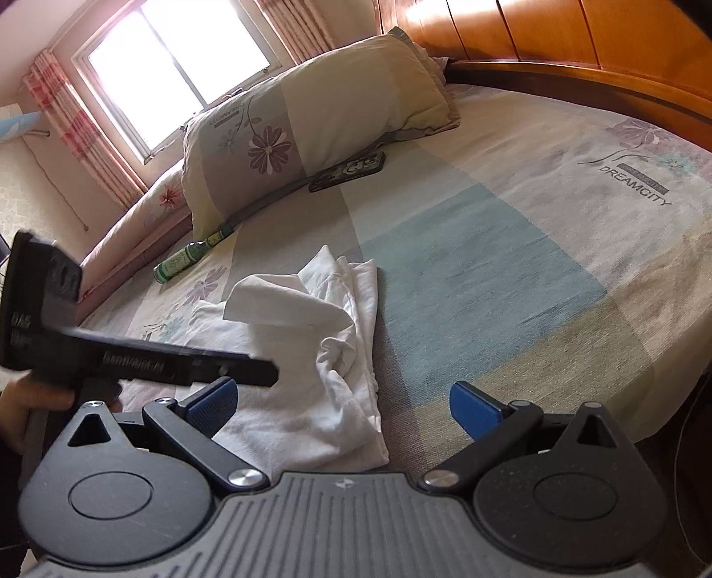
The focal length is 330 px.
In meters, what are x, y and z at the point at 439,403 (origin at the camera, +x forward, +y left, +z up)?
(0.221, -0.067, -0.071)

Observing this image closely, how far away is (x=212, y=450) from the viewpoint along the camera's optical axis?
67 mm

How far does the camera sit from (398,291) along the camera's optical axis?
1.061ft

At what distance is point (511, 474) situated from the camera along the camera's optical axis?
0.177ft

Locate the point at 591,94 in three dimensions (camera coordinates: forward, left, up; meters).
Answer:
(0.379, -0.445, 0.379)

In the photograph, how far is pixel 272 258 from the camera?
52.6cm

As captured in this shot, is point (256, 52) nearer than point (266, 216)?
No

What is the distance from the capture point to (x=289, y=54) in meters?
1.92

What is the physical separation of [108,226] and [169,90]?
131.4 centimetres

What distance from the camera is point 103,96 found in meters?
1.88

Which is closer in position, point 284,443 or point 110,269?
point 284,443

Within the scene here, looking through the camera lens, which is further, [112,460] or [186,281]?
[186,281]

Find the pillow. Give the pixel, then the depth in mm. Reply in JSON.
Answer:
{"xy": [311, 120], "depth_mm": 622}

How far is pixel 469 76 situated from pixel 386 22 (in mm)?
785

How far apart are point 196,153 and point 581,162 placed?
811 mm

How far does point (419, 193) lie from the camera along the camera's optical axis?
0.44 metres

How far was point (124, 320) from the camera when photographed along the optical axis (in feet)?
2.48

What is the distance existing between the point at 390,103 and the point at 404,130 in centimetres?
6.8
